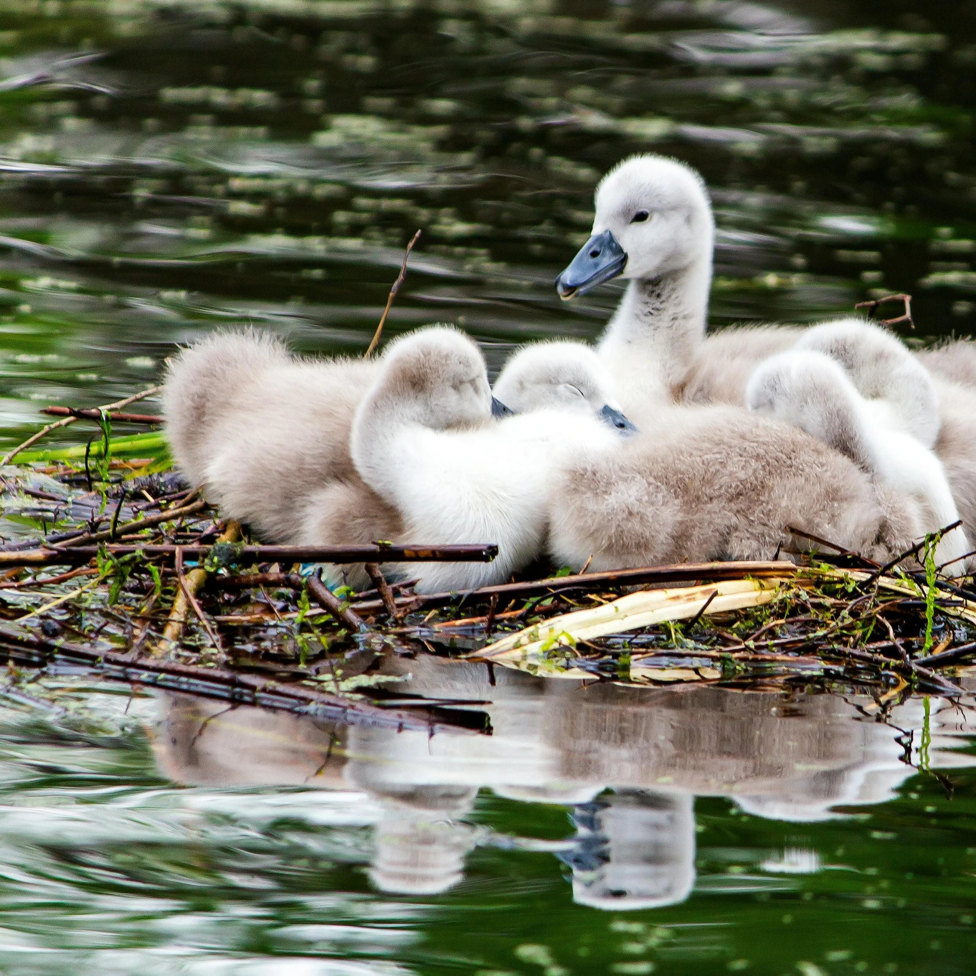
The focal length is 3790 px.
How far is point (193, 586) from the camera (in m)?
9.187
